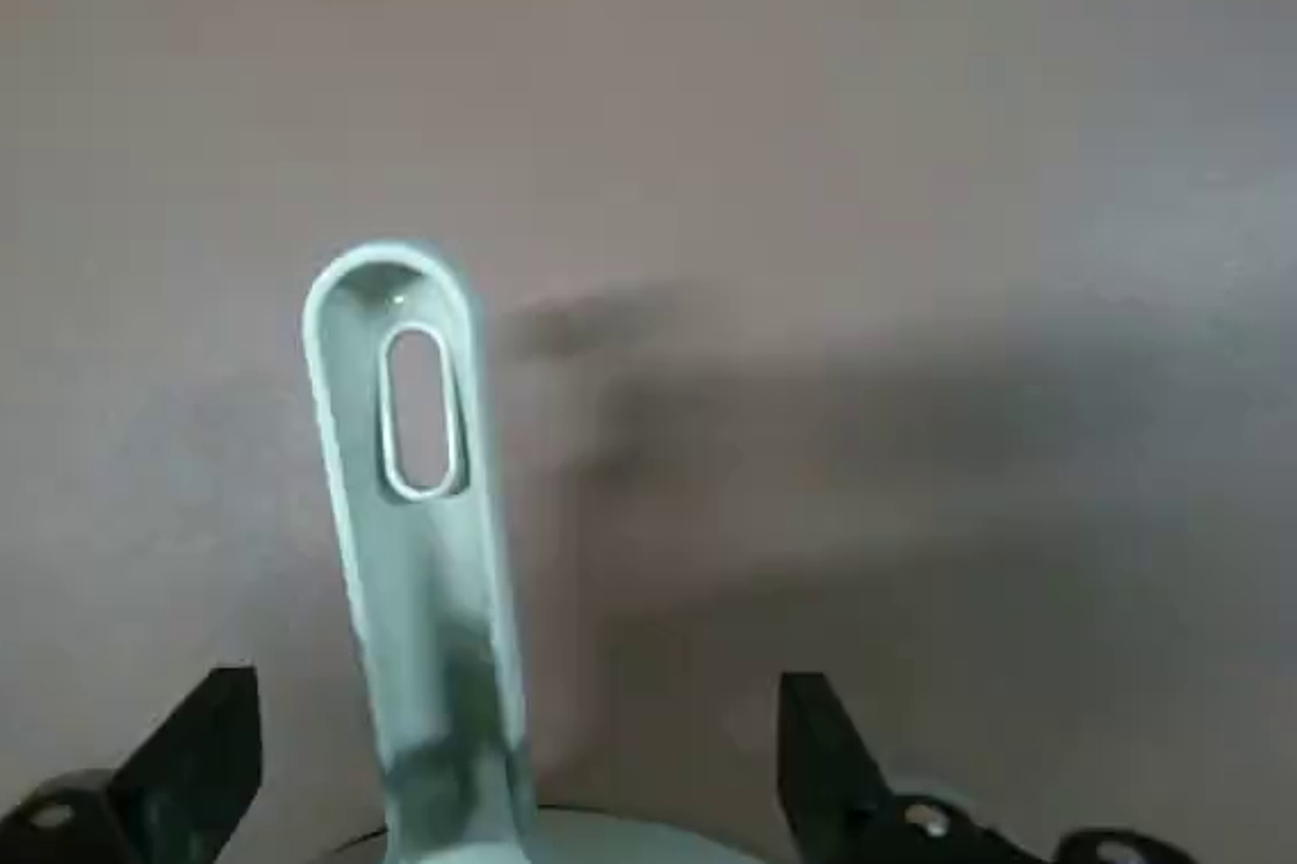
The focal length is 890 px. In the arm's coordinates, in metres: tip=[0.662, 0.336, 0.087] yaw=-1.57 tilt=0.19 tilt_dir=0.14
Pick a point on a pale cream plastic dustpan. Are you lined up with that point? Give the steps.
Pale cream plastic dustpan: pixel (479, 862)
Spot straight below the gripper: (555, 600)
Error right in the picture ≈ -0.011 m
Error up in the picture ≈ -0.041 m
Picture right, in the arm's axes = (cos(yaw), sin(yaw)) = (cos(-1.57), sin(-1.57)) = (0.001, -1.000)
Picture up, in the arm's axes = (-sin(yaw), cos(yaw)) = (1.000, 0.001)
Move = error right × picture right + error up × picture up = -0.011 × (0.001, -1.000) + (-0.041) × (1.000, 0.001) = (-0.041, 0.011) m
New position = tip + move = (0.662, 0.336) + (-0.041, 0.011) = (0.621, 0.347) m
Length of the move = √((-0.041)² + 0.011²) = 0.042 m
Lined up (within 0.02 m)? 0.042 ≥ 0.02, so no
